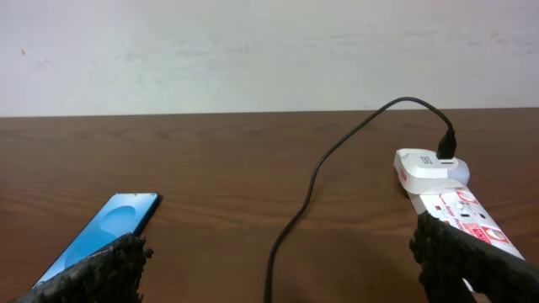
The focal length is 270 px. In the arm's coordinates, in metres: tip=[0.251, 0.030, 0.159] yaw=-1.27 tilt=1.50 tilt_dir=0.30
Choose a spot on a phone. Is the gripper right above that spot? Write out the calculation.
Phone: pixel (122, 217)
Where the gripper would land: below the image
Error right in the image ≈ -0.194 m
Error up in the image ≈ 0.195 m
Image right, in the arm's axes = (cos(yaw), sin(yaw)) = (cos(-1.27), sin(-1.27)) = (0.296, -0.955)
Image up, in the arm's axes = (-sin(yaw), cos(yaw)) = (0.955, 0.296)
Move = error right × image right + error up × image up = -0.194 × (0.296, -0.955) + 0.195 × (0.955, 0.296) = (0.129, 0.243) m
New position = tip + move = (0.251, 0.030) + (0.129, 0.243) = (0.380, 0.273) m
Length of the move = √(0.129² + 0.243²) = 0.275 m
Lined up (within 0.02 m)? 0.275 ≥ 0.02, so no
